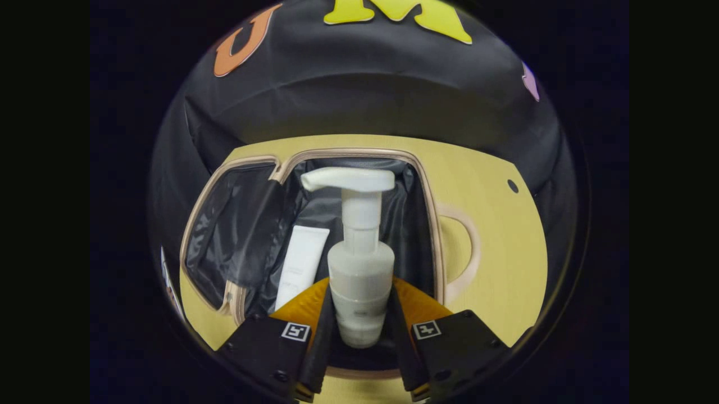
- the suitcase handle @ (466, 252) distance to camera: 24 cm.
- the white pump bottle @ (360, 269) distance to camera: 9 cm.
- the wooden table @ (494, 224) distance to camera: 27 cm.
